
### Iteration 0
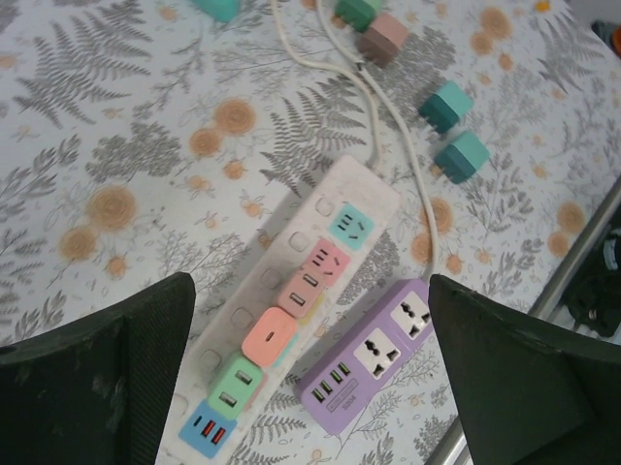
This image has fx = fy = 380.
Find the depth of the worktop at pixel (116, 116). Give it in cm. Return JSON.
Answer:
{"value_cm": 35.9}
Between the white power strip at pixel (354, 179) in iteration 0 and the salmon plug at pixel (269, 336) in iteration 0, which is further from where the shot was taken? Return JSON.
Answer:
{"value": "white power strip"}
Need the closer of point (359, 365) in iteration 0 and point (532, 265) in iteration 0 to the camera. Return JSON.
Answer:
{"value": "point (359, 365) in iteration 0"}

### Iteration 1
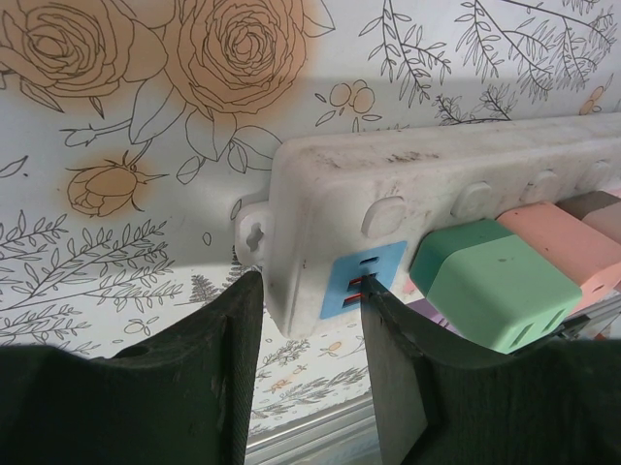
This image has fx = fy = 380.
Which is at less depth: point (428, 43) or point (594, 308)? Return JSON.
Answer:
{"value": "point (428, 43)"}
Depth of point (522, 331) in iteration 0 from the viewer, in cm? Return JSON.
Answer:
{"value_cm": 8.6}
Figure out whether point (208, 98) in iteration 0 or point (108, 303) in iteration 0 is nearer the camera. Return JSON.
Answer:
{"value": "point (108, 303) in iteration 0"}

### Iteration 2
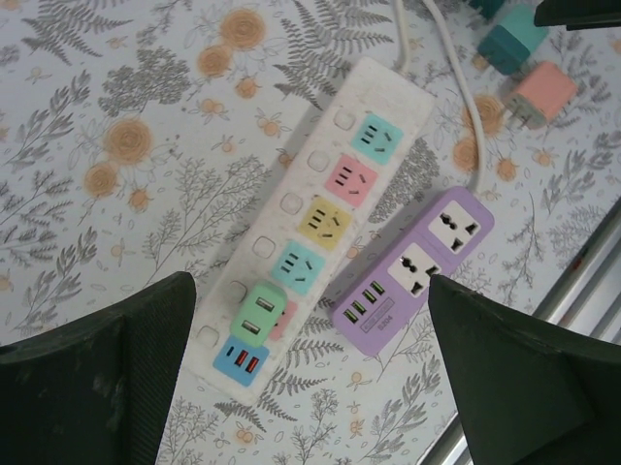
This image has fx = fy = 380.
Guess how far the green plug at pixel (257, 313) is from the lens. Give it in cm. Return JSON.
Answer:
{"value_cm": 25.7}
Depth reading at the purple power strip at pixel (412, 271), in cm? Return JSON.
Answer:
{"value_cm": 31.1}
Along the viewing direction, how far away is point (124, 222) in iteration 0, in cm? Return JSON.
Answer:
{"value_cm": 34.3}
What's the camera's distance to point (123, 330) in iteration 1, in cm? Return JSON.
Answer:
{"value_cm": 14.9}
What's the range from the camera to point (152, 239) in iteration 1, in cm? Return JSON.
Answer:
{"value_cm": 12.9}
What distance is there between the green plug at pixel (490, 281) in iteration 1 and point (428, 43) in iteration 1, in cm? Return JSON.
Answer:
{"value_cm": 8.5}
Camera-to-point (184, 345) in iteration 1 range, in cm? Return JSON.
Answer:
{"value_cm": 7.8}
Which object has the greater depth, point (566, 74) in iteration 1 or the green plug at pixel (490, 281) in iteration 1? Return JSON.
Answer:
{"value": "point (566, 74) in iteration 1"}
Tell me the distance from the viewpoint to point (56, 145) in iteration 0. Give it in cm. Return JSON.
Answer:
{"value_cm": 34.3}
